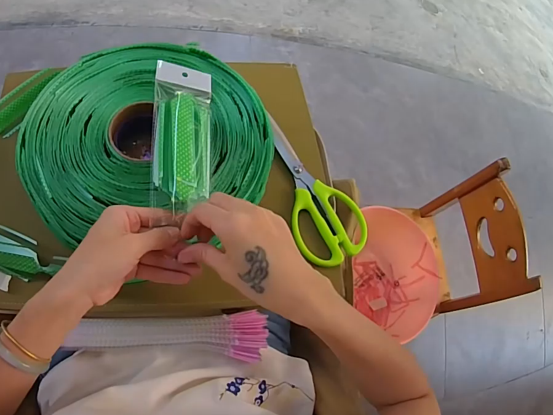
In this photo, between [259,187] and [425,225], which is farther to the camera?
[425,225]

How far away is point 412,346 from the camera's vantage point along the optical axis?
3.281 feet

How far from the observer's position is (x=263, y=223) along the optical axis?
29.5cm

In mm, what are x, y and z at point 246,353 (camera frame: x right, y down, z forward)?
(-27, 155, 383)

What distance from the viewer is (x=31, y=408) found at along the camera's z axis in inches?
12.70

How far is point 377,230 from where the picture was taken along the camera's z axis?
2.548 ft

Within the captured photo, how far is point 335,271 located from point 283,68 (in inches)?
12.29

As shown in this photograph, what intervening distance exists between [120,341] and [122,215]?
0.147 meters

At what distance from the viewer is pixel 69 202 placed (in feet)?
1.140

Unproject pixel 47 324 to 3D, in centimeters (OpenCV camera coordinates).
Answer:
(-17.7, 9.6, 25.0)

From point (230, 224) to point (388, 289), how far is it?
53.0 centimetres

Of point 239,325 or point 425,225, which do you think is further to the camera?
point 425,225

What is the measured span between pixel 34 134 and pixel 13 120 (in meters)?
0.080

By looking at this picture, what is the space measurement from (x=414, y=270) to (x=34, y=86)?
72.5 cm

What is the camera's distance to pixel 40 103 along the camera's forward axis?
0.373m

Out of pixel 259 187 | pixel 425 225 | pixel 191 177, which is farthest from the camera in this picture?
pixel 425 225

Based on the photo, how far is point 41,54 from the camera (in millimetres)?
963

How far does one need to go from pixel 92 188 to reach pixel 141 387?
8.25 inches

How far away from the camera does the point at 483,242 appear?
0.654 meters

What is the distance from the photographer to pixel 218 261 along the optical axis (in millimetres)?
308

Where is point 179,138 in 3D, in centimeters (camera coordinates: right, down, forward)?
(-10.0, -7.2, 38.0)

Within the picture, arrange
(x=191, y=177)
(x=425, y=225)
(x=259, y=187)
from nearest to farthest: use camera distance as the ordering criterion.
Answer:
(x=191, y=177)
(x=259, y=187)
(x=425, y=225)
